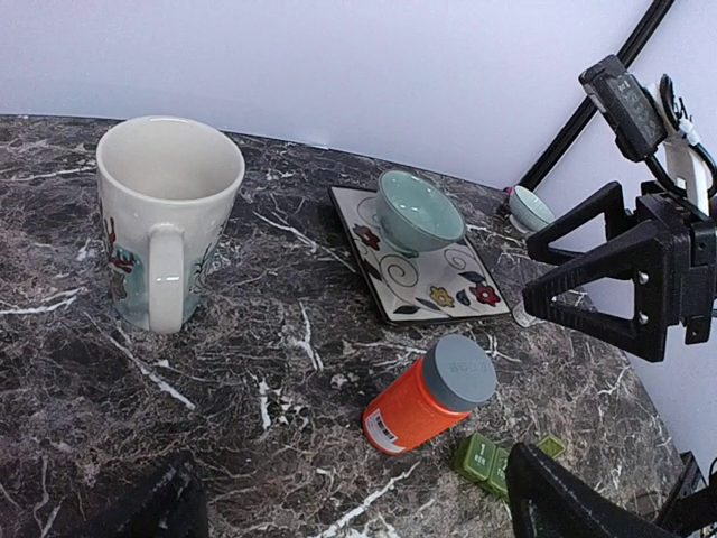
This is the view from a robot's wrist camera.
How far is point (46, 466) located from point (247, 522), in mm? approximately 137 mm
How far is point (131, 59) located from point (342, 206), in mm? approximately 346 mm
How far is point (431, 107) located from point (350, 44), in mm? approximately 201 mm
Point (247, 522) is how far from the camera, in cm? approximately 20.8 cm
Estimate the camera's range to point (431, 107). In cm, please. approximately 62.7 cm
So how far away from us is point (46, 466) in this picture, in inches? approximately 6.6 in
